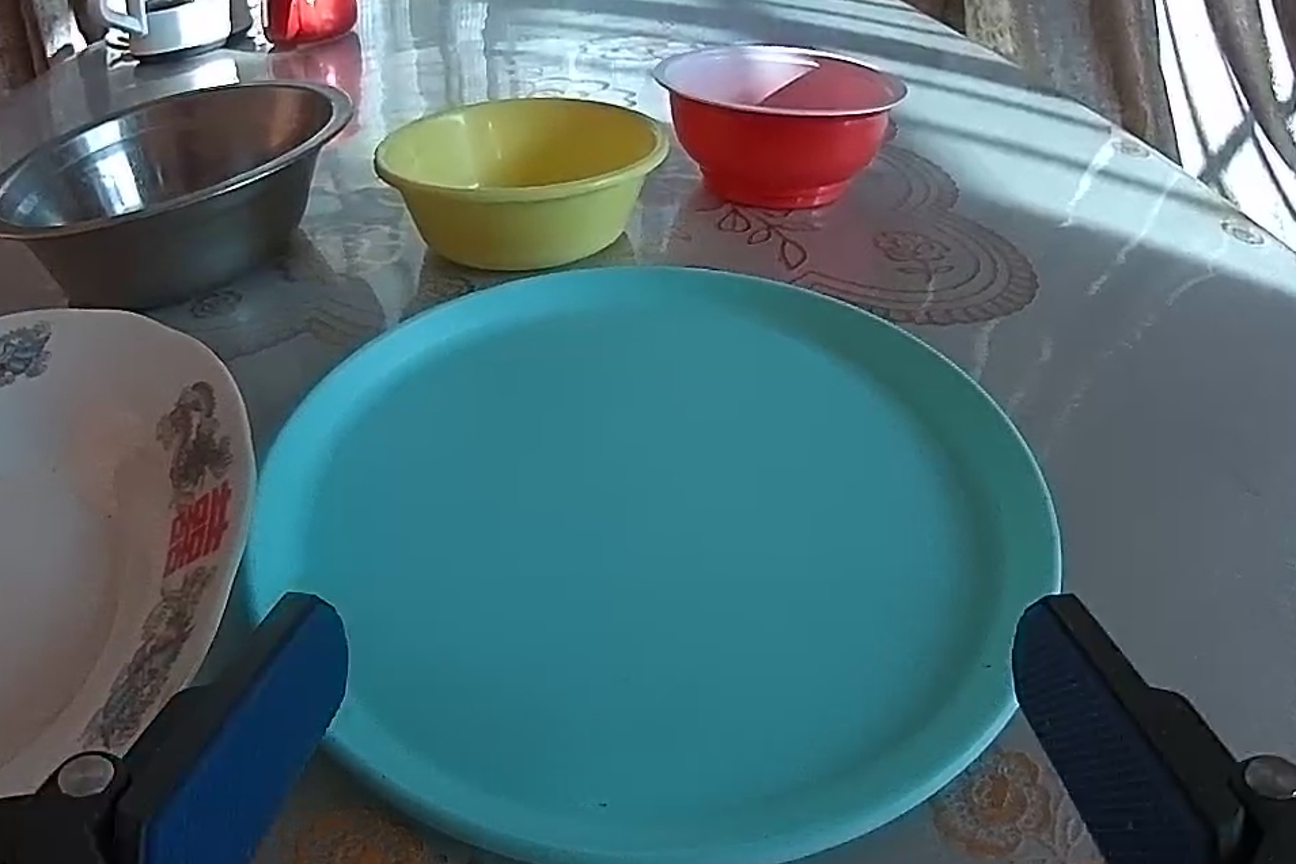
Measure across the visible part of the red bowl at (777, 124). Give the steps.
Real size ≈ 9.2 cm
Edge pixels: (671, 109), (880, 144)
Size in pixels = √((880 - 671)² + (144 - 109)²) = 212 px
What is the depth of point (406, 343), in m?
0.250
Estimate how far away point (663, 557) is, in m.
0.196
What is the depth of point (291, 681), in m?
0.090
